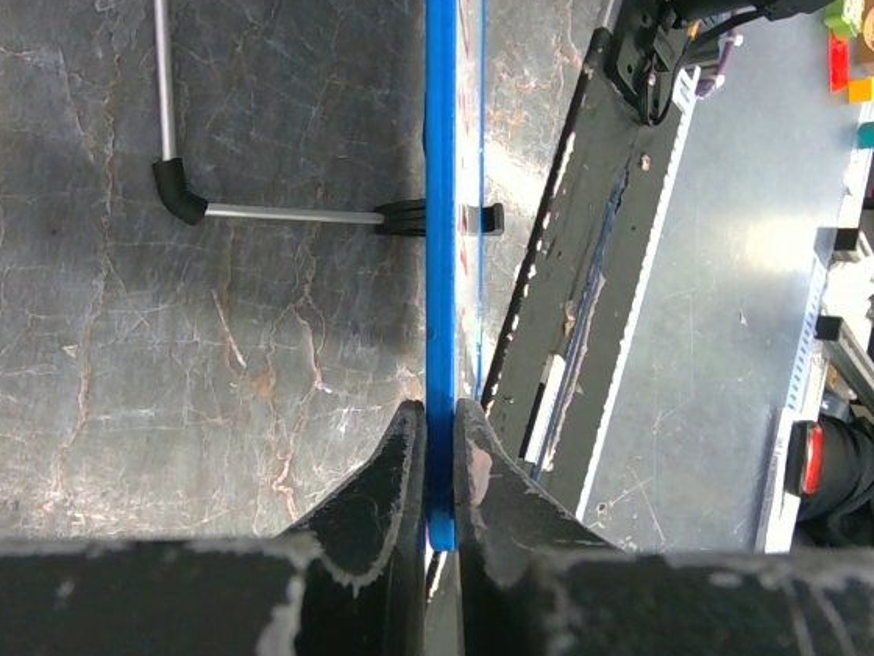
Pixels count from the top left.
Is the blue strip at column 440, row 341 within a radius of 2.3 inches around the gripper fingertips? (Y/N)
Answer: Y.
